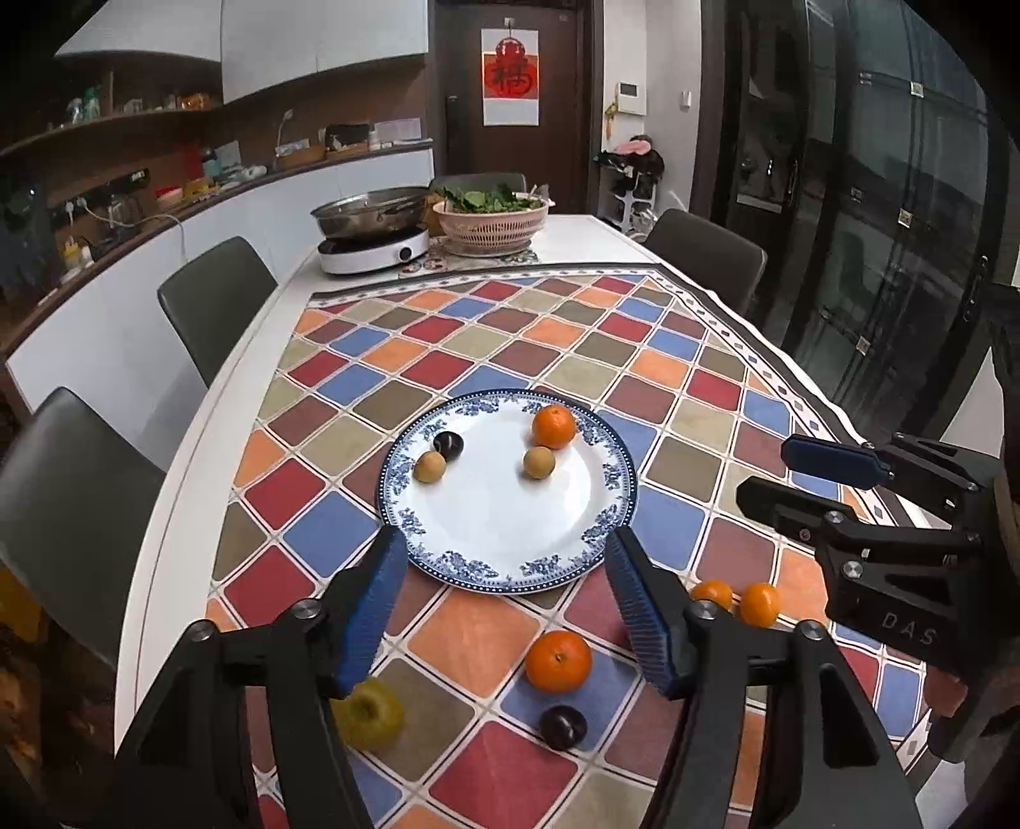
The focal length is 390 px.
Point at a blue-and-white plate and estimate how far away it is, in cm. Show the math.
Position in the image: (486, 528)
Opposite edges: (379, 484), (635, 498)
Apparent size = √((635 − 379)² + (498 − 484)²) = 256 px
Physical size ≈ 21.2 cm
Distance from the camera = focal length × physical size ÷ apparent size = 390 × 21.2 ÷ 256 = 32.3 cm
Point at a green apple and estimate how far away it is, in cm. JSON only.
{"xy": [370, 718], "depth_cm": 16.3}
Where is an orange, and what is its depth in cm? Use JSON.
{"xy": [558, 663], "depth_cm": 19.6}
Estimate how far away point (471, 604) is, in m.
0.254
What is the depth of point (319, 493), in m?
0.325
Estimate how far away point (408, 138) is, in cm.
155.4
